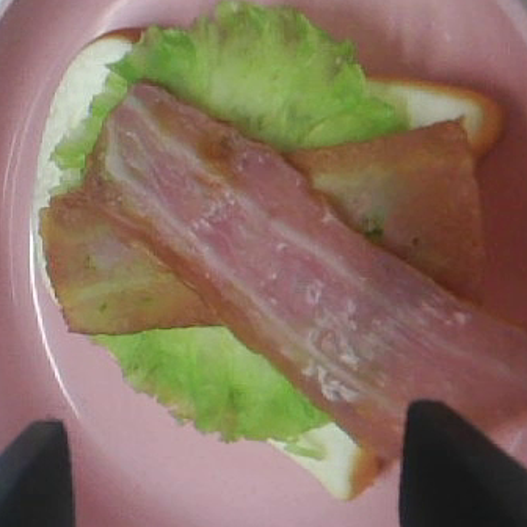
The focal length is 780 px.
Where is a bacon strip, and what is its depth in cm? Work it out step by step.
Location: (358, 328)
Edge pixels: (100, 140), (488, 421)
Apparent size = √((488 − 100)² + (421 − 140)²) = 479 px
Actual size ≈ 12.5 cm
Distance = focal length × actual size ÷ apparent size = 780 × 12.5 ÷ 479 = 20.4 cm
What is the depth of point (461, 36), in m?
0.196
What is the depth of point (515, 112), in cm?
18.8
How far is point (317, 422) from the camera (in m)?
0.209
